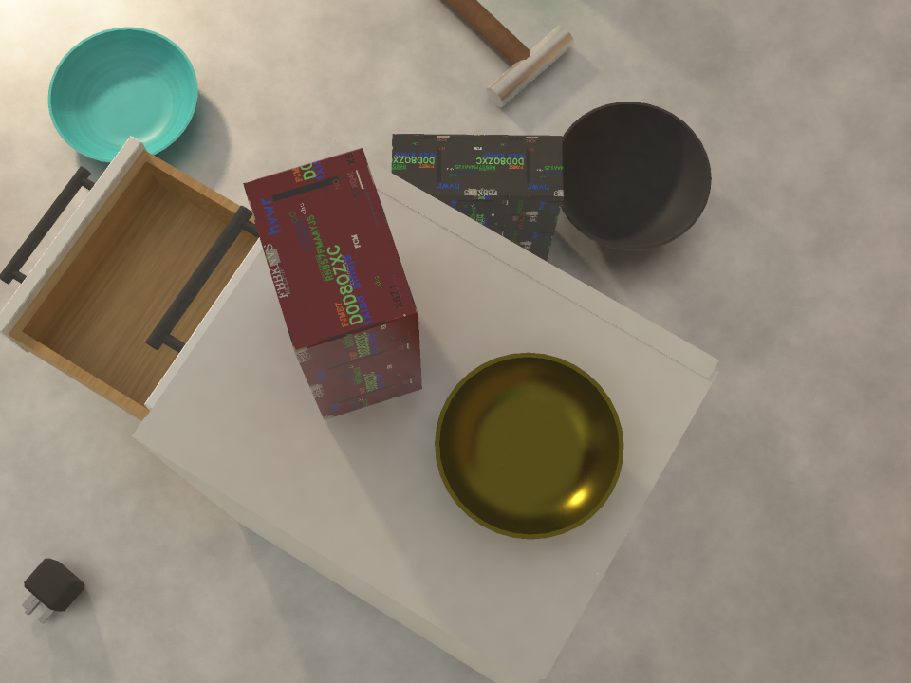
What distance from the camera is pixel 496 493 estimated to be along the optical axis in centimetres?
80.0

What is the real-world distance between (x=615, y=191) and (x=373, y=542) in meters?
0.655

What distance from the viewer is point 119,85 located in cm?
136.2

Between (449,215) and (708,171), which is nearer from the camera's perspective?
(449,215)

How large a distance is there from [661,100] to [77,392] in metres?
0.702

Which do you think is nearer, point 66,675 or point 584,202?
point 66,675

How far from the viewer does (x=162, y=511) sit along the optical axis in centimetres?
124.4

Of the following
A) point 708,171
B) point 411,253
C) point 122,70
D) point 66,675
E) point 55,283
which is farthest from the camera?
point 122,70

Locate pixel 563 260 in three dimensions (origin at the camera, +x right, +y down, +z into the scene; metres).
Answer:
(0.115, -0.086, 1.320)

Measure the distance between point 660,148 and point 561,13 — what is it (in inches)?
7.95

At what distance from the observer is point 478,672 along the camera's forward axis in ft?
3.949

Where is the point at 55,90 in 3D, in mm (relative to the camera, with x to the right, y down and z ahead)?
(-430, -270, 1332)

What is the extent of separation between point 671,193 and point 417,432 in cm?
61.5

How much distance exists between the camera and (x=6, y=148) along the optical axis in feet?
4.414

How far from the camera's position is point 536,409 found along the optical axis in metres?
0.817

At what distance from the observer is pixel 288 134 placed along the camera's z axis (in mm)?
1354

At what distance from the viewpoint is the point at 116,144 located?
1.342 meters
